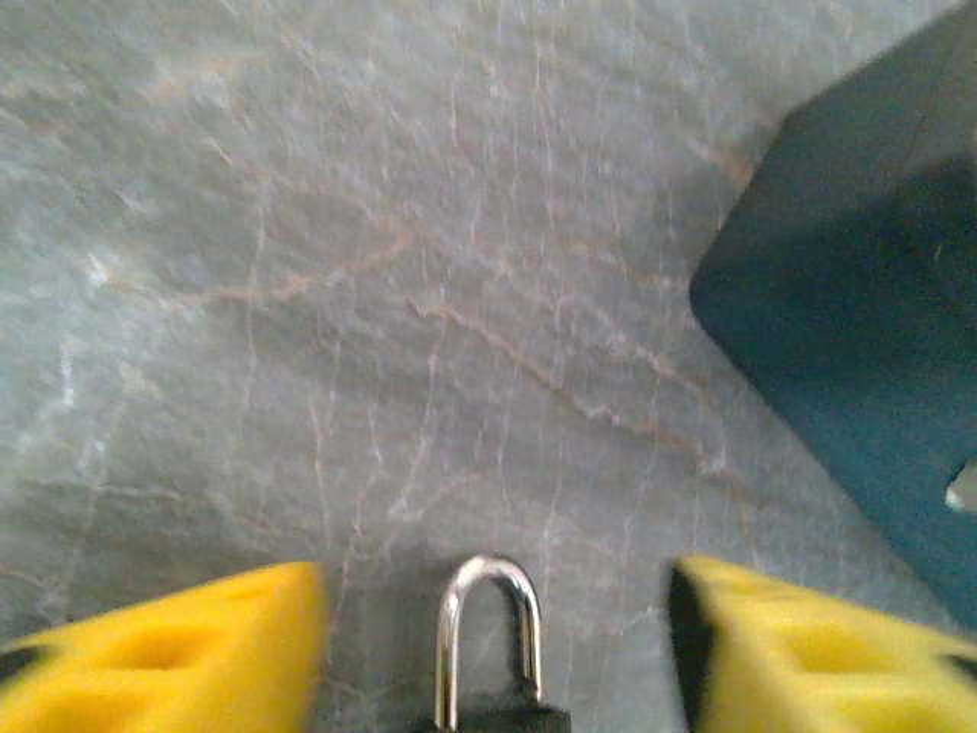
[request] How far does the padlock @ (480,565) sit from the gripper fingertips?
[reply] 3.1 centimeters.
